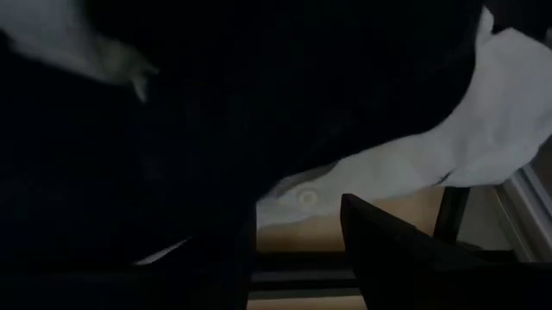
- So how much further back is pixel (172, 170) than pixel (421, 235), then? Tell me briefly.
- 52 mm.
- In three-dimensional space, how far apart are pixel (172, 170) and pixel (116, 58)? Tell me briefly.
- About 54 mm, straight-line.
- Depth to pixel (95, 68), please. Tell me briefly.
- Estimated at 120 mm.
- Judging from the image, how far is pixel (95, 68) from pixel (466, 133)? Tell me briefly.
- Around 175 mm, point to point.
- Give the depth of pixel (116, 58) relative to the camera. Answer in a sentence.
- It's 118 mm away.
